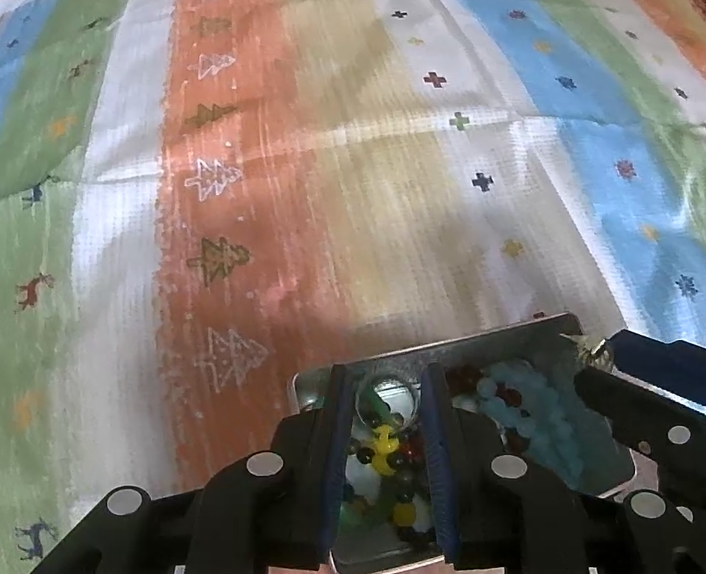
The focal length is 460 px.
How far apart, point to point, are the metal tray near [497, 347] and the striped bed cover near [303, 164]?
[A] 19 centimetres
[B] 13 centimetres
[A] 19 centimetres

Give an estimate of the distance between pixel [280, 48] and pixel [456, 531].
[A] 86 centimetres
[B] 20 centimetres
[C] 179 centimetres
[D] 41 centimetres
[D] 41 centimetres

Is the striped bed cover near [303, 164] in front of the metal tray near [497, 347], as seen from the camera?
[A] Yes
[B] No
[B] No

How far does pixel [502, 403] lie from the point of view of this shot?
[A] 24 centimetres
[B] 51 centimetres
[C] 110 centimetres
[A] 24 centimetres

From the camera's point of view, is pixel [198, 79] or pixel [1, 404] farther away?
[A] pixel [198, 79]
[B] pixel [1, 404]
[A] pixel [198, 79]

